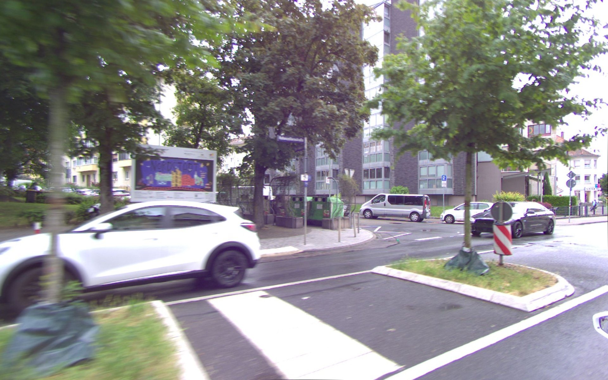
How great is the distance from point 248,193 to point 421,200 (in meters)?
12.4

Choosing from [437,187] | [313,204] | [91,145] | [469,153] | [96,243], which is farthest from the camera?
[437,187]

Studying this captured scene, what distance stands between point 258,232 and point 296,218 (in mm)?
9691

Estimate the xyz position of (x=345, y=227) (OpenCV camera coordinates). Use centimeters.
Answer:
(189, 163, 1482)

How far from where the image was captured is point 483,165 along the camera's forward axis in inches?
1194

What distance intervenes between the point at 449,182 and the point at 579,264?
2351 cm

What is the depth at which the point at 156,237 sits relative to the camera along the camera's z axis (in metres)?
4.95

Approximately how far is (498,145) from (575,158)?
8861 cm

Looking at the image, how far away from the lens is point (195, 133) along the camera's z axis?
1984cm

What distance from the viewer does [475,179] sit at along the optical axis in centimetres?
3062

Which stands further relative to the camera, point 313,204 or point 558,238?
point 313,204

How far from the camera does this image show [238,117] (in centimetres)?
1084

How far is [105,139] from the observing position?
9821mm

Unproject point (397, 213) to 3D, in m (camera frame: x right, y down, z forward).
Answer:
(6.71, 1.54, 22.99)

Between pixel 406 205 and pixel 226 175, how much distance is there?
1295 centimetres

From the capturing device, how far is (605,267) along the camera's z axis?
21.3 feet

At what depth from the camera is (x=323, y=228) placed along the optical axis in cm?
1427

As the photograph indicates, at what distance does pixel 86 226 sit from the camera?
212 inches

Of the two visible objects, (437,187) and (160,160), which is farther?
(437,187)

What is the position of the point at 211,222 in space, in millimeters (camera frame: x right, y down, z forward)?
(-1687, 521, 5530)

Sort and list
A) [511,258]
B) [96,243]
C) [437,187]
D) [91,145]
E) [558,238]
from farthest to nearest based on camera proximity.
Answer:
[437,187] → [558,238] → [91,145] → [511,258] → [96,243]

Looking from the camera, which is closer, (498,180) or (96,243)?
(96,243)

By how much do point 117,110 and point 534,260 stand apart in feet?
39.0
